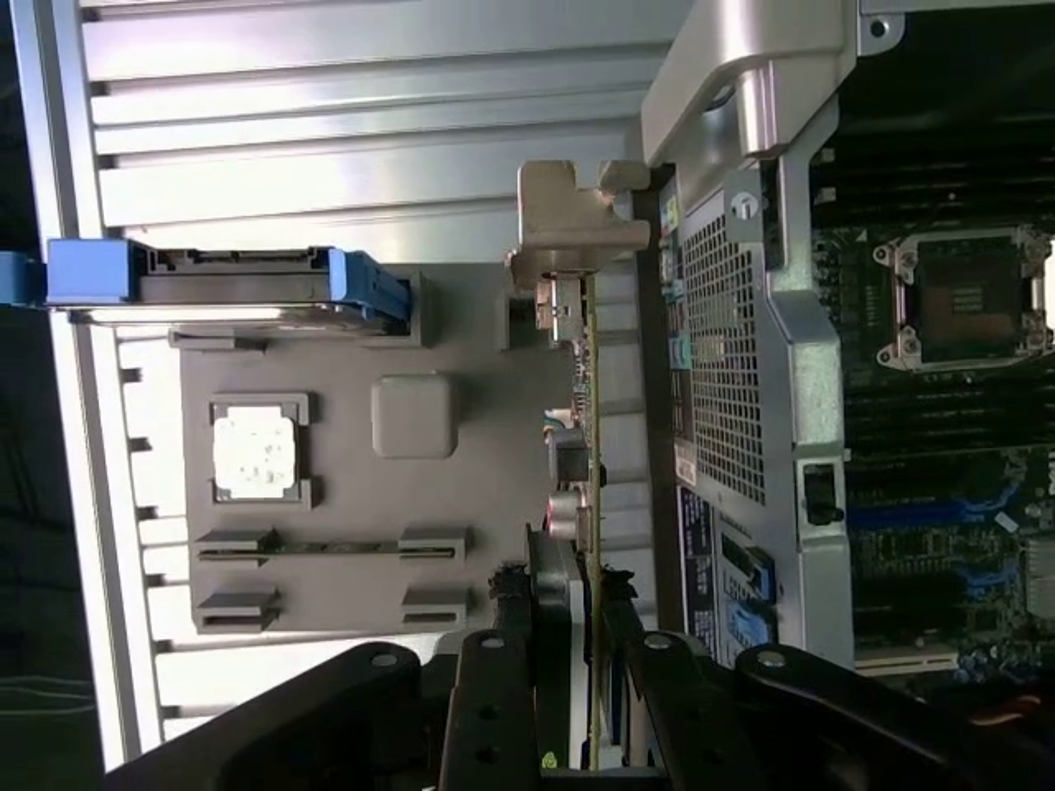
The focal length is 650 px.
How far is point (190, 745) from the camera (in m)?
0.079
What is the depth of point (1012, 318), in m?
0.352
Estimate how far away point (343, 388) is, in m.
0.364
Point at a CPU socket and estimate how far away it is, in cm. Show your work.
Location: (968, 287)
Edges: (893, 304), (1041, 294)
Apparent span = √((1041 - 893)² + (304 - 294)²) = 148 px
Real span ≈ 8.1 cm
Depth = focal length · real span / apparent span = 650 · 8.1 / 148 = 35.6 cm
